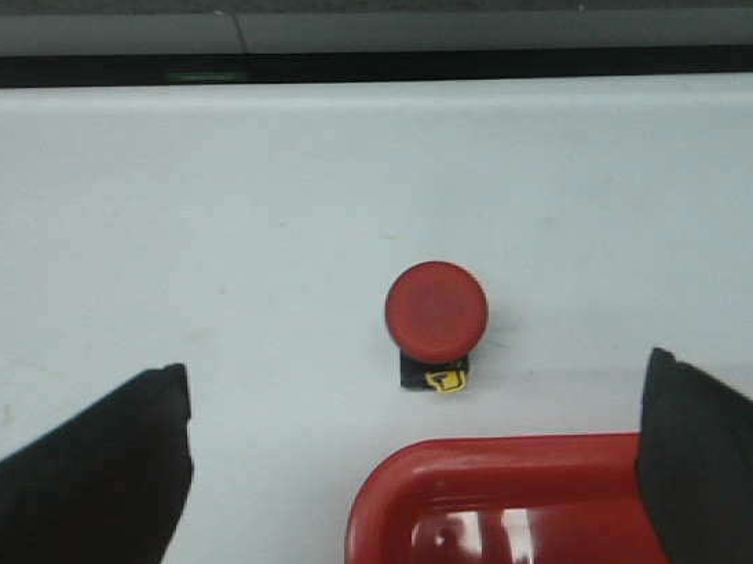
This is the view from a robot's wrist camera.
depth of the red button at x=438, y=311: 23.5 cm
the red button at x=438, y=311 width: 3.6 cm
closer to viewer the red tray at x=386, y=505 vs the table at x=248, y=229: the red tray
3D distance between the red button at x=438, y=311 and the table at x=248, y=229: 12.9 cm
